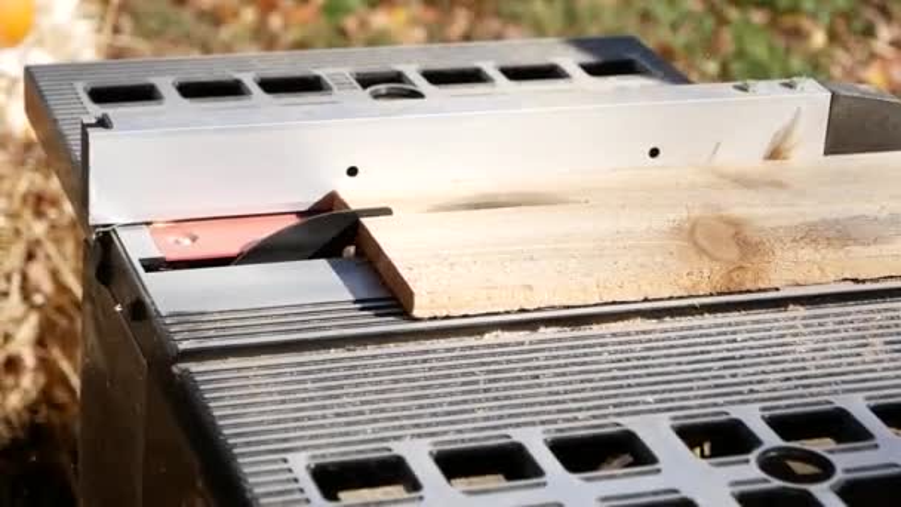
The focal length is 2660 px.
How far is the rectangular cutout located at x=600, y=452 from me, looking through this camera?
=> About 1.031m.
